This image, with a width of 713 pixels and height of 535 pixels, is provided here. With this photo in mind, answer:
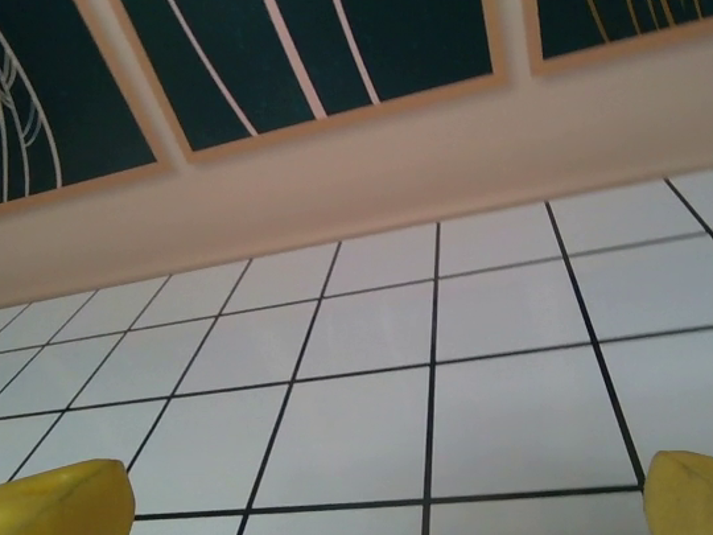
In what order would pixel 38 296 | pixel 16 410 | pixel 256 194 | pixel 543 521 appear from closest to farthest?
pixel 543 521
pixel 16 410
pixel 256 194
pixel 38 296

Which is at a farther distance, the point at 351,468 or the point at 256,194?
the point at 256,194

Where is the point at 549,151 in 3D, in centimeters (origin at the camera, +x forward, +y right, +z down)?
(49.3, 18.3, -11.0)

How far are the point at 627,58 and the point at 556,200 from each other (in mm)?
133

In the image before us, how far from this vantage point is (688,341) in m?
0.288

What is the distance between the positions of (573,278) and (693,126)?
0.720ft

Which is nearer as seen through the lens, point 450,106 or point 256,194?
point 450,106

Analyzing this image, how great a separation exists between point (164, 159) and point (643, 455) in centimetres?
51.0

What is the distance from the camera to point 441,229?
488mm

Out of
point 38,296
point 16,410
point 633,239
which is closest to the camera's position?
point 633,239

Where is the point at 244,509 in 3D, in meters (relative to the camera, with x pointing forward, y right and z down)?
(0.282, -0.061, 0.133)

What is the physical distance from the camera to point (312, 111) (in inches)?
20.08

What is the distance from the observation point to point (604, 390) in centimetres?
27.7

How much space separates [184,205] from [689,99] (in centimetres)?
50.6

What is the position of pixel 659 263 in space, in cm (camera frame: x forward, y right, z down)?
(35.2, 21.0, -0.3)

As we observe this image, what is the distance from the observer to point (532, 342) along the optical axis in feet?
1.064

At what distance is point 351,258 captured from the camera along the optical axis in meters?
0.492

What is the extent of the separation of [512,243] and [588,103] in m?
0.154

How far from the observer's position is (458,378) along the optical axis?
31.7 cm

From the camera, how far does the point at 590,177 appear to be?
1.634 ft

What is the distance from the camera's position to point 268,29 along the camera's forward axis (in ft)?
1.571

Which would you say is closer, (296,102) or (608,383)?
(608,383)

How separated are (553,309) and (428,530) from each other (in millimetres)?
174
